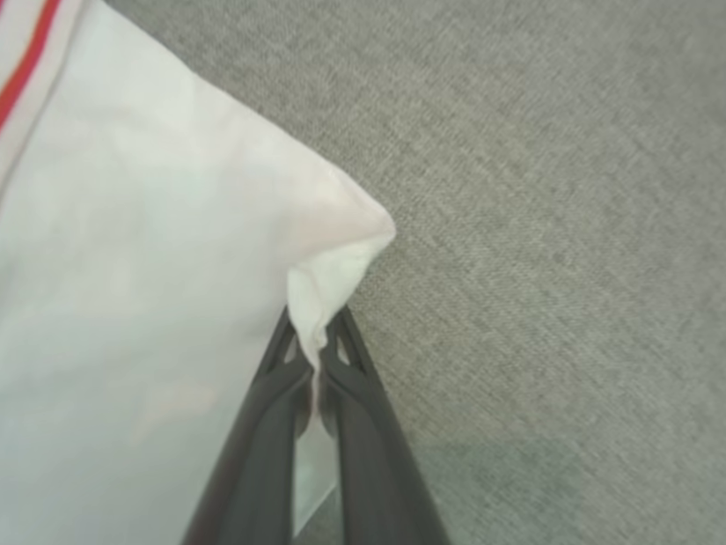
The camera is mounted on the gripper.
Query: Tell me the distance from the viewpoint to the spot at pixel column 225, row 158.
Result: It's about 96 mm away.
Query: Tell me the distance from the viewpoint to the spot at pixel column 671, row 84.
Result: It's about 135 mm away.
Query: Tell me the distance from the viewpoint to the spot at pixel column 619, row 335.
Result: It's about 129 mm away.
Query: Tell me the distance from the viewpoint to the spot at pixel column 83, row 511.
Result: It's about 84 mm away.
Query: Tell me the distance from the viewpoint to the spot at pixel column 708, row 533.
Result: It's about 138 mm away.
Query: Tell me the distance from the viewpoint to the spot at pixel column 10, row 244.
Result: It's about 81 mm away.
